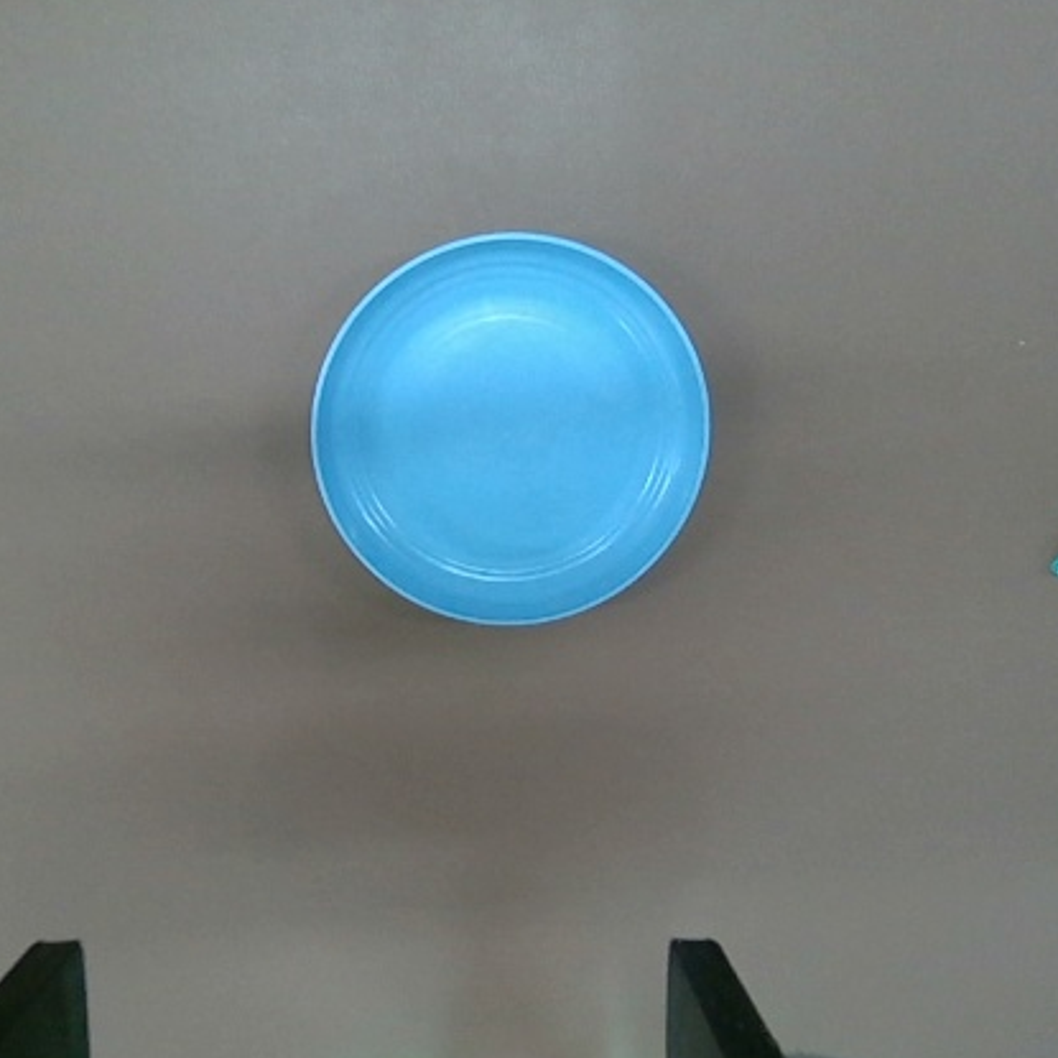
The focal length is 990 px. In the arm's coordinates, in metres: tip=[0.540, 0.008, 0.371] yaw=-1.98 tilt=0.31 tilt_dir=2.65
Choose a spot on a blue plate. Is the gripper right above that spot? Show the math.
Blue plate: at (511, 437)
Spot straight below the gripper: (436, 430)
Gap right in the image ≈ 0.039 m
Gap up in the image ≈ -0.004 m
Image right, in the arm's axes = (cos(yaw), sin(yaw)) = (cos(-1.98), sin(-1.98)) = (-0.398, -0.917)
Image up, in the arm's axes = (-sin(yaw), cos(yaw)) = (0.917, -0.398)
Move = gap right × image right + gap up × image up = 0.039 × (-0.398, -0.917) + (-0.004) × (0.917, -0.398) = (-0.019, -0.034) m
New position = tip + move = (0.540, 0.008) + (-0.019, -0.034) = (0.521, -0.026) m
Distance to move = √((-0.019)² + (-0.034)²) = 0.039 m
Lined up (within 0.02 m)? 0.039 ≥ 0.02, so no
